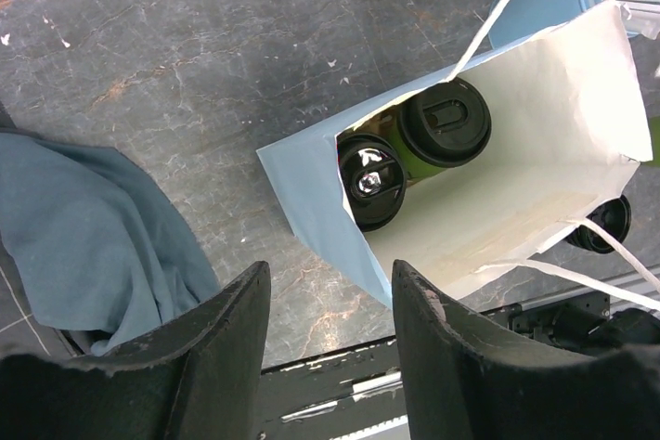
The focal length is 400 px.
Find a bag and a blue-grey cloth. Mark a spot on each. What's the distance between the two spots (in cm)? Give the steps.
Bag: at (491, 233), depth ≈ 28.9 cm
Blue-grey cloth: at (100, 242), depth ≈ 32.0 cm
Offset across the image ≈ 30.1 cm
Depth offset = 32.0 − 28.9 = 3.1 cm
Distance = √(offset across the image² + depth offset²) = √(30.1² + 3.1²) = 30.3 cm
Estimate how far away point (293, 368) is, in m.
0.498
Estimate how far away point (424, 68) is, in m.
0.505
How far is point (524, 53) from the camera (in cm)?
31.8
